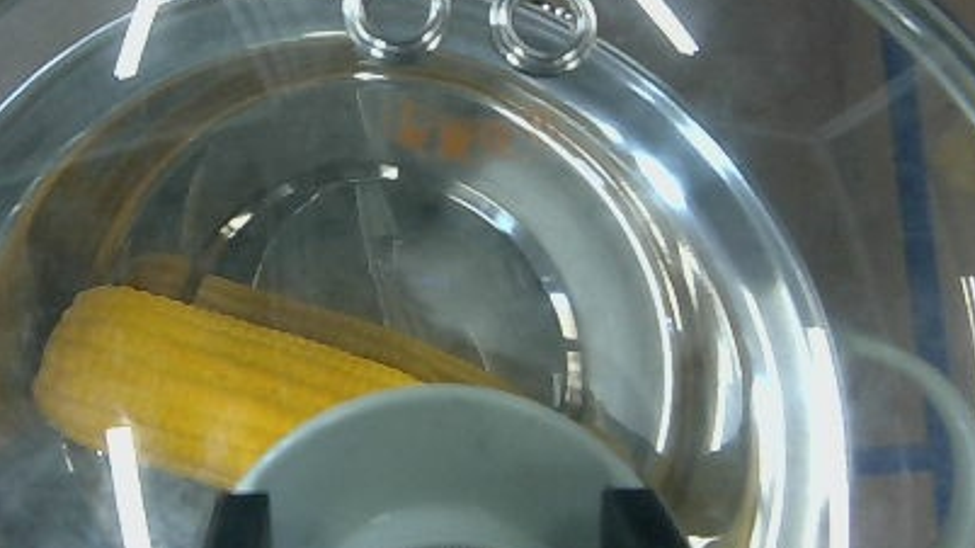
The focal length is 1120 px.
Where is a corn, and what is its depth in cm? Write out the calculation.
Location: (212, 386)
Opposite edges: (196, 478), (244, 320)
Apparent size = √((244 − 196)² + (478 − 320)²) = 165 px
Physical size ≈ 4.0 cm
Distance = focal length × physical size / apparent size = 1120 × 4.0 / 165 = 27.2 cm
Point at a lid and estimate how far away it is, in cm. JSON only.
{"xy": [534, 112], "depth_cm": 27.5}
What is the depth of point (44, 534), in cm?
26.9
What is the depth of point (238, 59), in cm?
26.5
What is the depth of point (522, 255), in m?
0.303
